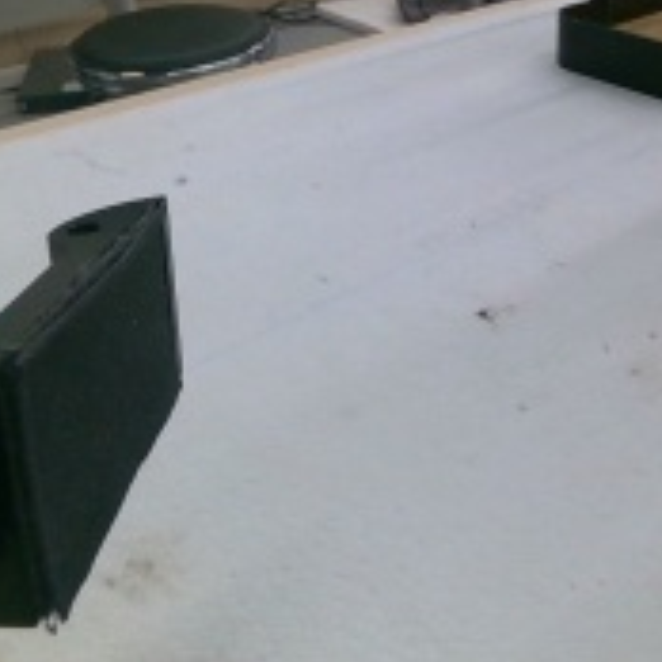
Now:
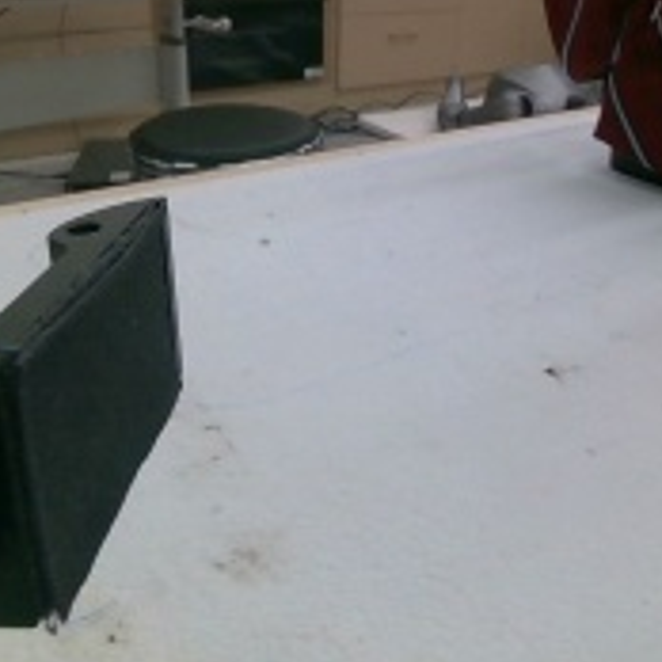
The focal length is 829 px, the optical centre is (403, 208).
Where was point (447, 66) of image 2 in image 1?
out of view
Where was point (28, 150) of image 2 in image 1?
out of view
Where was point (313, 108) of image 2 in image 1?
[268, 0]
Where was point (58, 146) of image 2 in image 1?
[4, 59]
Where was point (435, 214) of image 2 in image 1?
[367, 135]
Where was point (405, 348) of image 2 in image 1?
[326, 298]
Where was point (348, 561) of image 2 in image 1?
[252, 563]
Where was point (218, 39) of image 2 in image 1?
out of view
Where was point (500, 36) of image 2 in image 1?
out of view
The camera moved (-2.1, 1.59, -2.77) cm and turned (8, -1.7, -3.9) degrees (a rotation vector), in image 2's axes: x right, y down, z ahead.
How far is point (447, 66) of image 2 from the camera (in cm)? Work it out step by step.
Same point in image 1: out of view, so can't triangulate
Depth by eye ~ 321.2 cm
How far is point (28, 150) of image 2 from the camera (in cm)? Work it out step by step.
Same point in image 1: out of view, so can't triangulate
Depth by eye ~ 235.7 cm
